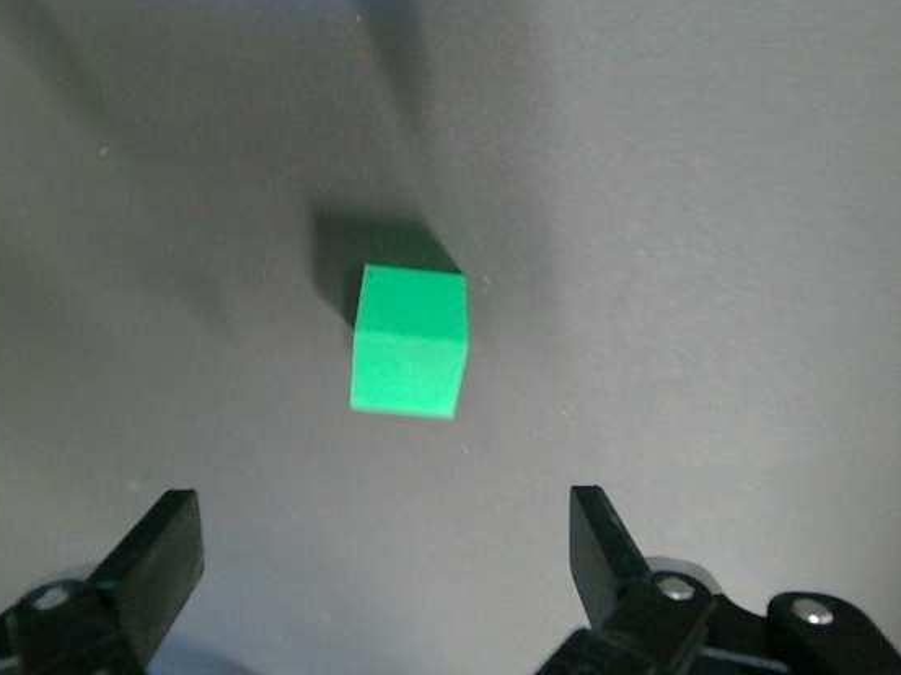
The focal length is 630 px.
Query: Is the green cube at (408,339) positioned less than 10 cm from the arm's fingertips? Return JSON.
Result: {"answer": true}
